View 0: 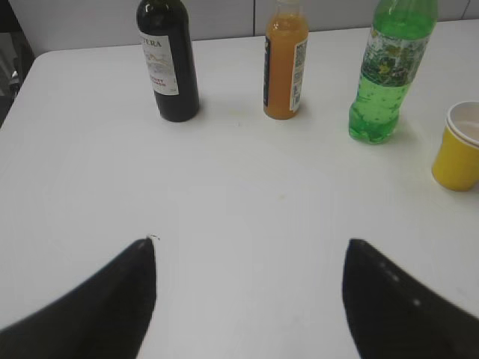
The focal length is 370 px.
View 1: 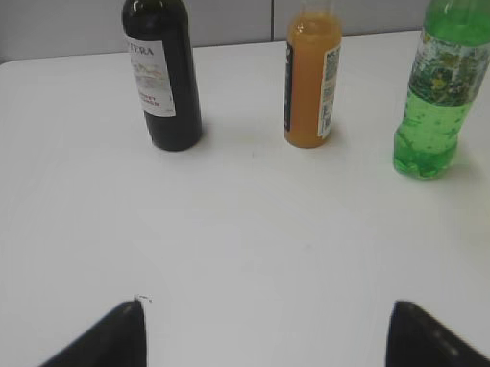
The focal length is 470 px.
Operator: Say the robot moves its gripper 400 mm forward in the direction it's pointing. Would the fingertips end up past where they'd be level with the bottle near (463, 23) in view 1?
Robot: yep
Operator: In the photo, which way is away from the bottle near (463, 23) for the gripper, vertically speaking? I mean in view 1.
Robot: down
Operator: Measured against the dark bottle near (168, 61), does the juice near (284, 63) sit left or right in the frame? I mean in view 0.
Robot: right
